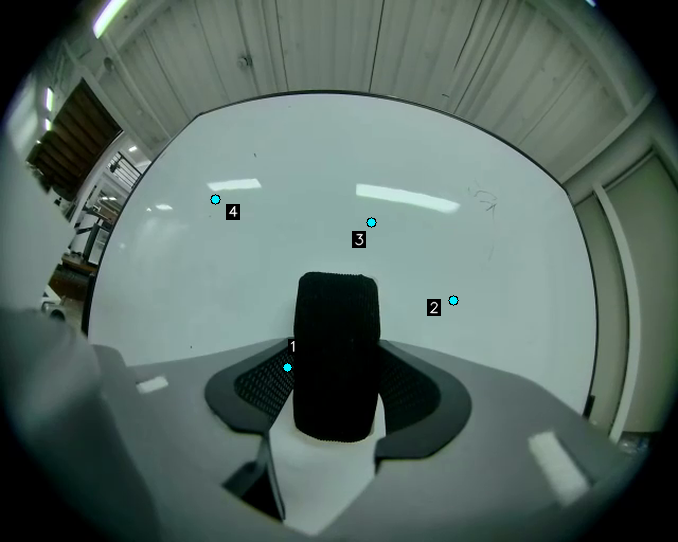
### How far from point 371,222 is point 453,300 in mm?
99 mm

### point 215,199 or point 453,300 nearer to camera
Point 453,300

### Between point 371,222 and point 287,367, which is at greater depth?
Point 371,222

